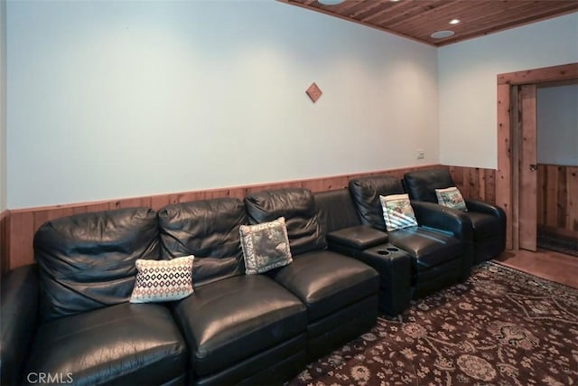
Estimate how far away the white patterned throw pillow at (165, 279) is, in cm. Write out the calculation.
Edge pixels: (131, 294), (193, 289)
Actual size ≈ 38.7 cm
Size in the image = √((193 − 131)² + (294 − 289)²) = 62 px
Focal length ≈ 310 px
Depth = focal length × actual size / size in the image = 310 × 38.7 / 62 = 193.5 cm
